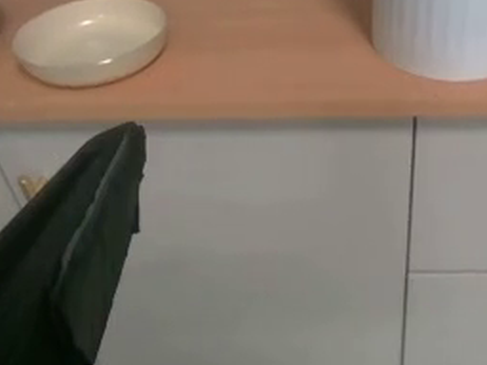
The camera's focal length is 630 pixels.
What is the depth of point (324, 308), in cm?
69.4
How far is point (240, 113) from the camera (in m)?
0.50
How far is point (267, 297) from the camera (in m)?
0.69
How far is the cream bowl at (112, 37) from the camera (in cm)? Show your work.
Real size ~ 12.8 cm
Edge pixels: (18, 56), (165, 27)
Size in pixels = sqrt((165 - 18)**2 + (56 - 27)**2) = 150 px
Depth = focal length * real size / size in pixels = 630 * 12.8 / 150 = 53.8 cm
